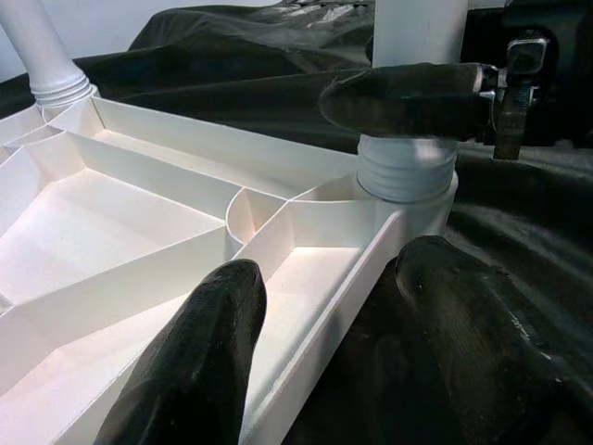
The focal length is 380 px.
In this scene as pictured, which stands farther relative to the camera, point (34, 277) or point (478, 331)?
point (34, 277)

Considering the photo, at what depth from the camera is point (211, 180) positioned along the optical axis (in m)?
0.23

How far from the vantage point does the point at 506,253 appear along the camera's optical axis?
0.728 feet

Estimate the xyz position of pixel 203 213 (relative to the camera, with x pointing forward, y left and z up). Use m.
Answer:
(0.249, 0.064, 0.005)

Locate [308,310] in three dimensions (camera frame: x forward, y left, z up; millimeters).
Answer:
(181, -4, -43)

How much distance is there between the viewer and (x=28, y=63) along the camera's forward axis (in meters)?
0.32

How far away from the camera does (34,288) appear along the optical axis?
212 millimetres

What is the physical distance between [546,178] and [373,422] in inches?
8.35

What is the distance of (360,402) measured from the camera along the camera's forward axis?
15.8cm

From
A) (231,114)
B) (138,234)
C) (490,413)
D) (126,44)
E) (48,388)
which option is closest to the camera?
(490,413)

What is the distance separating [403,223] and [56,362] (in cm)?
17.9

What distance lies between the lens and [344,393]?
0.529 ft

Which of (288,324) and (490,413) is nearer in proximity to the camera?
(490,413)

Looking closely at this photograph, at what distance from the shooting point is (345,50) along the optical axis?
0.46 meters

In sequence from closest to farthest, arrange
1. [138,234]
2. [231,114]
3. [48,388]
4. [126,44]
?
1. [48,388]
2. [138,234]
3. [231,114]
4. [126,44]

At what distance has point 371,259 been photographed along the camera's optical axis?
0.548 ft

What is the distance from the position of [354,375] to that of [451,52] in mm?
140

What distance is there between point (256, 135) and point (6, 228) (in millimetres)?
185

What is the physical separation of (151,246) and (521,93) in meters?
0.20

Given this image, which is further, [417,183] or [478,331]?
[417,183]

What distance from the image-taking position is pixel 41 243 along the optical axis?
0.24m

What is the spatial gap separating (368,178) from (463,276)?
0.407ft

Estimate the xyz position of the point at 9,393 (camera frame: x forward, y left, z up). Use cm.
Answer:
(16.4, 12.8, -7.6)
